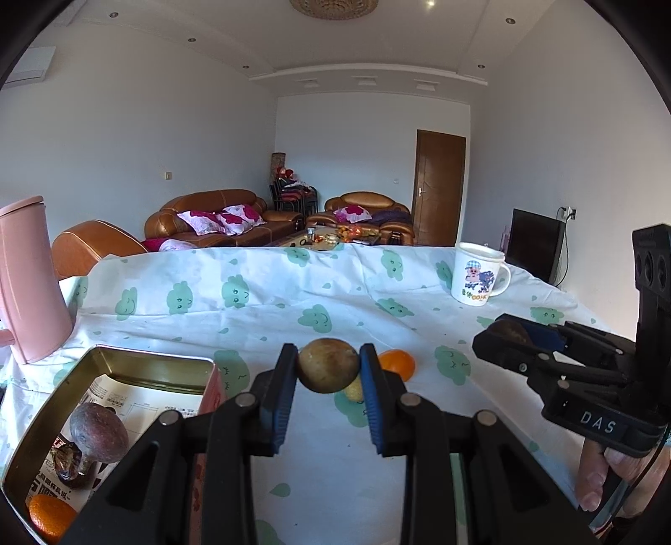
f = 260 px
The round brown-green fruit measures 0.03 m across.
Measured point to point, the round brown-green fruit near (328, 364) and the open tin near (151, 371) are 0.19 m apart.
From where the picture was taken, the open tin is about 0.19 m away.
